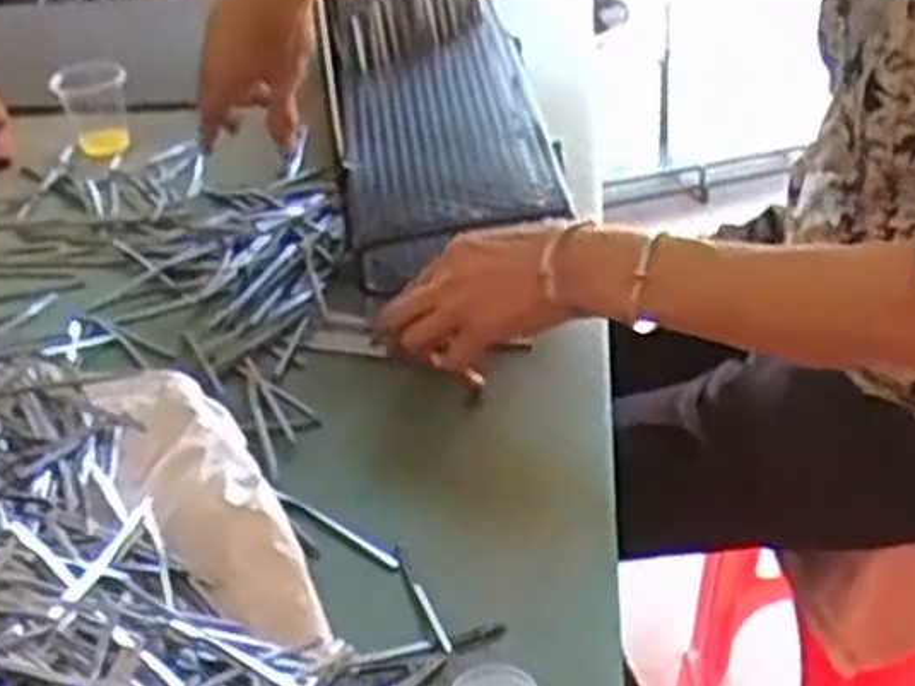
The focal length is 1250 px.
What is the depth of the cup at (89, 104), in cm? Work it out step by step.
Endpoints: (96, 59), (96, 160)
Physical span ≈ 9.0 cm
Apparent span = 160 - 59 = 101 px
Depth = focal length · physical span / apparent span = 1250 · 9.0 / 101 = 111.4 cm
